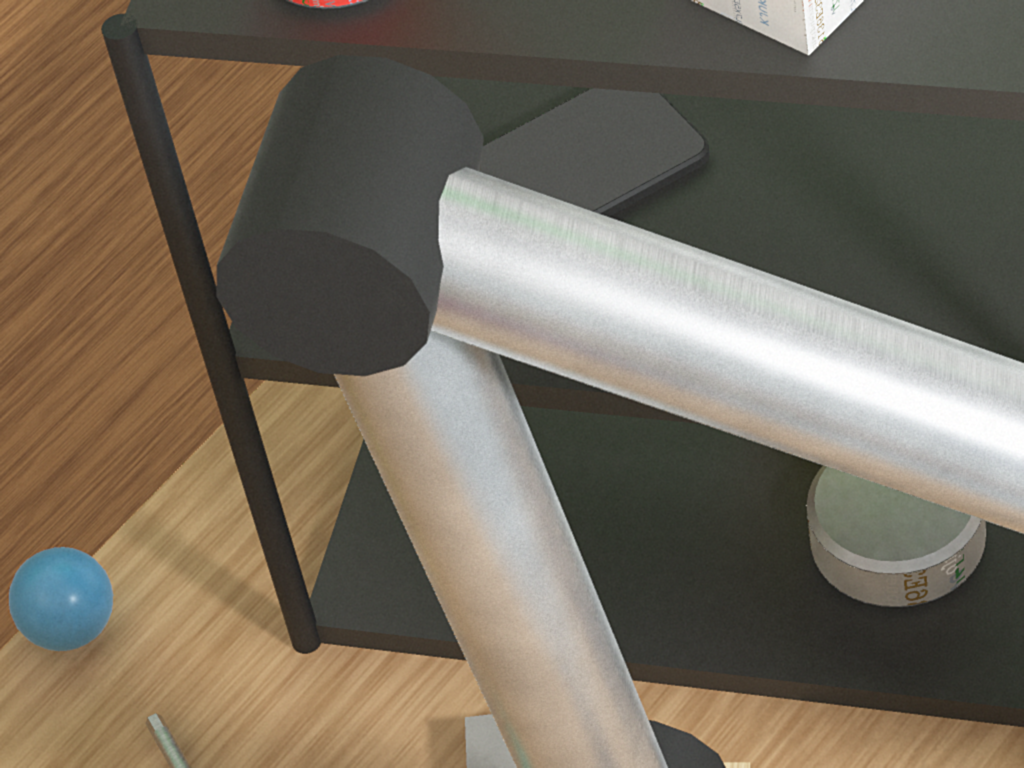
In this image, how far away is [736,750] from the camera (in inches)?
64.46

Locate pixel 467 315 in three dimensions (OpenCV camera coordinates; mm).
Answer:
(-15, -23, 1142)

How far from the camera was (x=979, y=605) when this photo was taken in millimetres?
1654

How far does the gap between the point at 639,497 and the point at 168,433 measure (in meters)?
0.609

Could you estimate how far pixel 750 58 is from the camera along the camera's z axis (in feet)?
4.374

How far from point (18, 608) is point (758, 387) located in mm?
646

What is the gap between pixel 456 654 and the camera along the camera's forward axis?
1.690 m

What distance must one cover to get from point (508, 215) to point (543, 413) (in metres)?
0.632

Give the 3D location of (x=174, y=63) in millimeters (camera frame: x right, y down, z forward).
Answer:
(-205, -195, 2102)

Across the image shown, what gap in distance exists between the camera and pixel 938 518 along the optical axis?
1647 millimetres

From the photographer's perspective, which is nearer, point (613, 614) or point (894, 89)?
point (894, 89)

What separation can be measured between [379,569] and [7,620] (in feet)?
1.806

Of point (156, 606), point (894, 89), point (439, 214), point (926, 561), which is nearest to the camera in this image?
point (439, 214)

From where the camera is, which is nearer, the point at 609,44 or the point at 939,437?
the point at 939,437

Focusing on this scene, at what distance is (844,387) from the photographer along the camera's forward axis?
1.157 meters

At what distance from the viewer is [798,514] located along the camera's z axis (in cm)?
170.4

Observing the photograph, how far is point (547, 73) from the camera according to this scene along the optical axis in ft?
4.447
